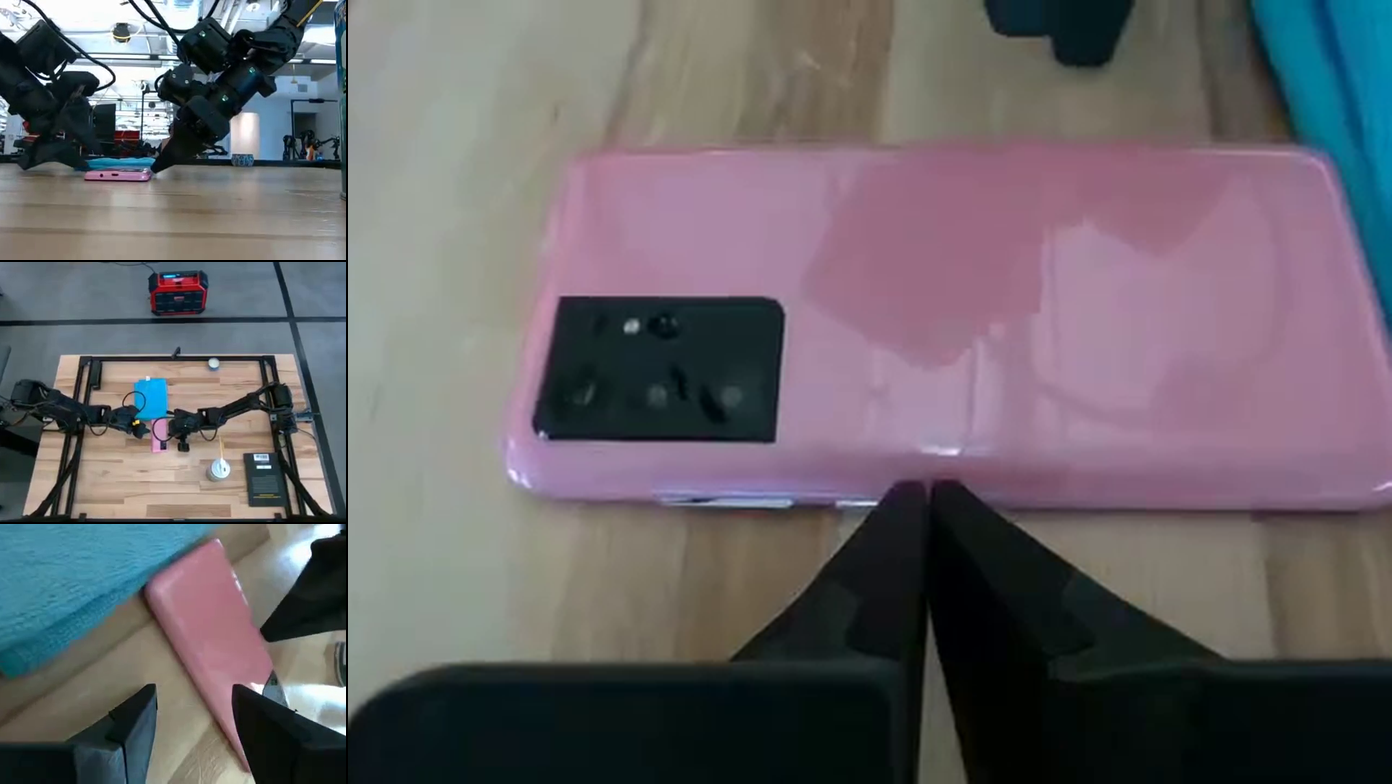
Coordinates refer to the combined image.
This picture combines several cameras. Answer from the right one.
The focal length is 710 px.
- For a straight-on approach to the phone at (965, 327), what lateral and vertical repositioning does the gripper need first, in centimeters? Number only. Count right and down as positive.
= [0.7, -2.3]
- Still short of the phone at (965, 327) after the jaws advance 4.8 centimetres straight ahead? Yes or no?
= No
